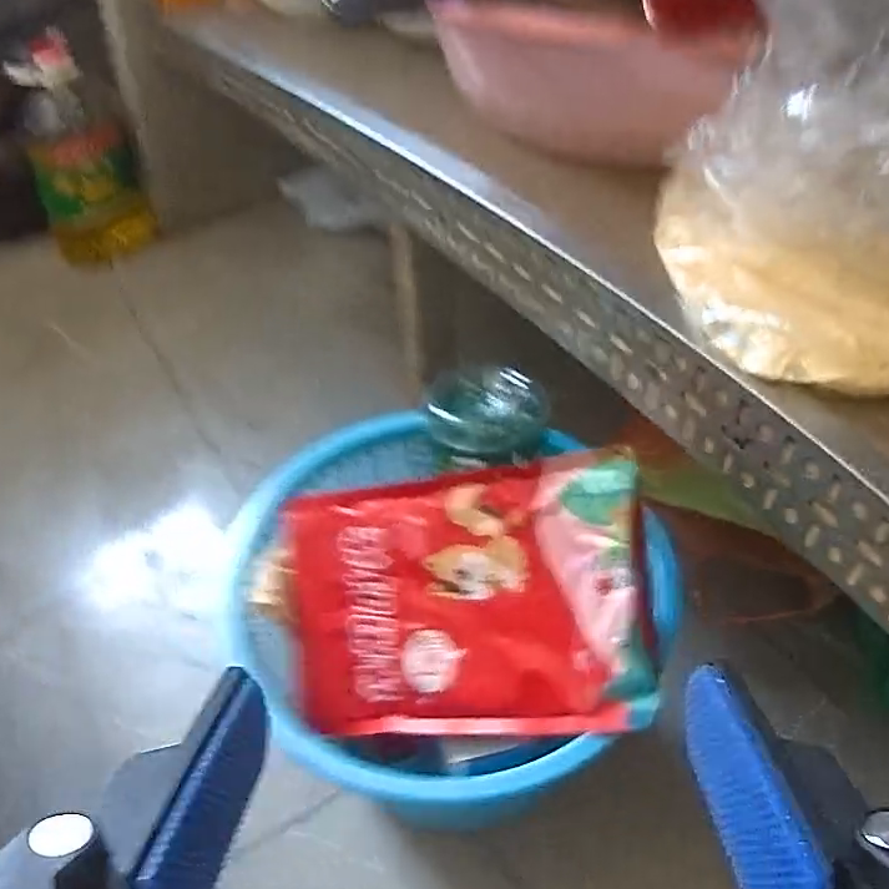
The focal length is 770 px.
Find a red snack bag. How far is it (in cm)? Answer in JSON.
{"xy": [476, 602], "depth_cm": 38.3}
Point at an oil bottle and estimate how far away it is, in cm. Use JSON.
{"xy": [75, 140], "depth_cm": 85.6}
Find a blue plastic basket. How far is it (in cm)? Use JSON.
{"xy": [380, 450], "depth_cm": 48.3}
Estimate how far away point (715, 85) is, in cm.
32.5
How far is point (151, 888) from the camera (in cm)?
6.5
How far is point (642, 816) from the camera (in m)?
0.52
